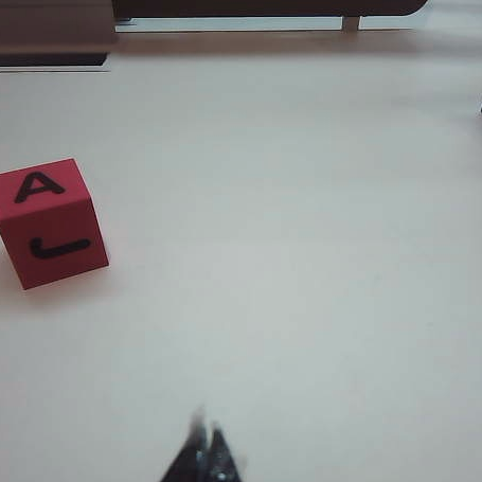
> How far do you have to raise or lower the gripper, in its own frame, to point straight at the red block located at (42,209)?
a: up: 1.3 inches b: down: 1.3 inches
b
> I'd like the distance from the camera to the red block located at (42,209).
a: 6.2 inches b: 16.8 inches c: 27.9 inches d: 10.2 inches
d
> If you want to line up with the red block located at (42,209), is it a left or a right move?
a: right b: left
b
